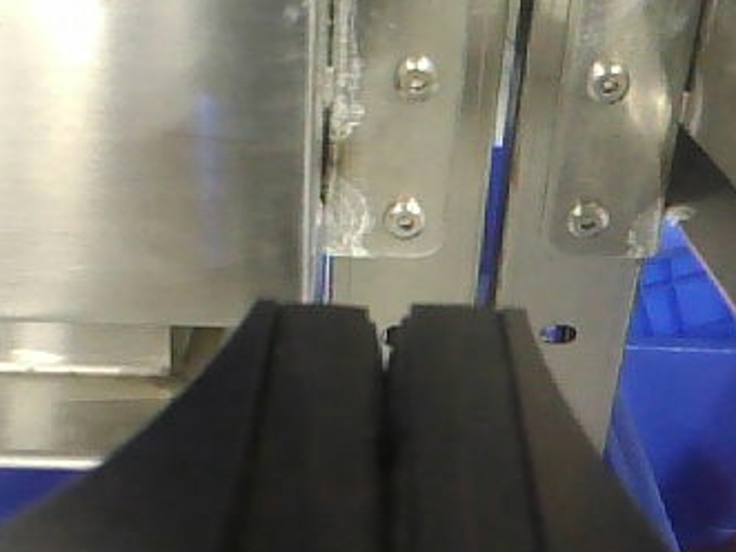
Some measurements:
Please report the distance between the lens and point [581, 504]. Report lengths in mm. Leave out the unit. 86
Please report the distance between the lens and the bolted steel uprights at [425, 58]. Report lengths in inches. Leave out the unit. 12.2
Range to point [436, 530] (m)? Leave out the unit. 0.082
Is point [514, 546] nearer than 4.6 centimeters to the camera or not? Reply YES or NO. NO.
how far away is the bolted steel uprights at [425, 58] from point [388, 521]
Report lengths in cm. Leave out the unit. 24.1
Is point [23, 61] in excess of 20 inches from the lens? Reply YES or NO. NO.
